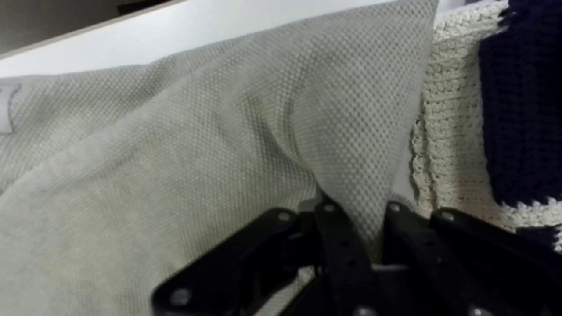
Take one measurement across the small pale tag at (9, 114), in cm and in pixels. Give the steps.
Real size ≈ 2.8 cm
Opposite edges: (9, 84), (9, 132)
Size in the image = 132 - 84 = 48 px
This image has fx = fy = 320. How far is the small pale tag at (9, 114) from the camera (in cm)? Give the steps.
Depth = focal length × real size / size in the image = 320 × 2.8 / 48 = 18.7 cm
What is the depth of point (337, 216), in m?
0.122
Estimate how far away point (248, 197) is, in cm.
18.2
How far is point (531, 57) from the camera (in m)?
0.203
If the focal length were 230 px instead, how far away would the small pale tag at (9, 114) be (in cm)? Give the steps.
Depth = focal length × real size / size in the image = 230 × 2.8 / 48 = 13.4 cm
